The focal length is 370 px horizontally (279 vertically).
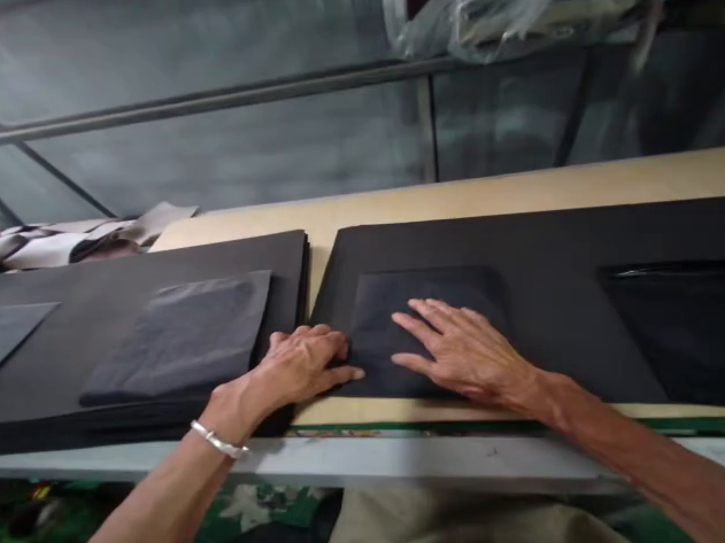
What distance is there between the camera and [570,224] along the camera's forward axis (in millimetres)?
544

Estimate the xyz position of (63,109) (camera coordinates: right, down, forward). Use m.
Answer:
(-1.216, -0.870, 1.538)

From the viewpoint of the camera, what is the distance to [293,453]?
313 mm

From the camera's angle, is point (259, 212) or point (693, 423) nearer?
point (693, 423)

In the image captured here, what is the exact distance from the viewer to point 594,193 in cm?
60.3

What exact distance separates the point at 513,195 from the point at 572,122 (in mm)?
648

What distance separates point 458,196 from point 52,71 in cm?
182.1

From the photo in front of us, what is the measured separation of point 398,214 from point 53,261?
2.355 ft

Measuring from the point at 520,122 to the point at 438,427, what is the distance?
5.387 feet

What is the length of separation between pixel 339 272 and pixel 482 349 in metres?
0.292

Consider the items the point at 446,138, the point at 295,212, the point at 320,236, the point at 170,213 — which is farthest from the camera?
the point at 446,138

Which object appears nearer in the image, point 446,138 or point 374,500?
point 374,500

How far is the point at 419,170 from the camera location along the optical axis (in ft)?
5.136

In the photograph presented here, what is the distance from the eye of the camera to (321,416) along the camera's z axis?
35.5 cm

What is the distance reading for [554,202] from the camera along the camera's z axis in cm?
59.5

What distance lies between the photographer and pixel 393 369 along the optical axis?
0.375m

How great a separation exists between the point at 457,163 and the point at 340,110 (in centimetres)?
54.9

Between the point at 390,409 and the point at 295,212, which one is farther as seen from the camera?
the point at 295,212

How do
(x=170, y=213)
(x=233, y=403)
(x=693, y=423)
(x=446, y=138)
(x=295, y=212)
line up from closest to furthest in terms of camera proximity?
(x=233, y=403) < (x=693, y=423) < (x=295, y=212) < (x=170, y=213) < (x=446, y=138)

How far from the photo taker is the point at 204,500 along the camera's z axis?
23.0 centimetres

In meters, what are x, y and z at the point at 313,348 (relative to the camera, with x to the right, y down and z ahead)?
(-0.046, 0.096, 0.334)

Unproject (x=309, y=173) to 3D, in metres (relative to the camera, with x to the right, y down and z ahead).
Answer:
(-0.246, -0.590, 1.750)

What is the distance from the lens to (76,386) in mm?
370
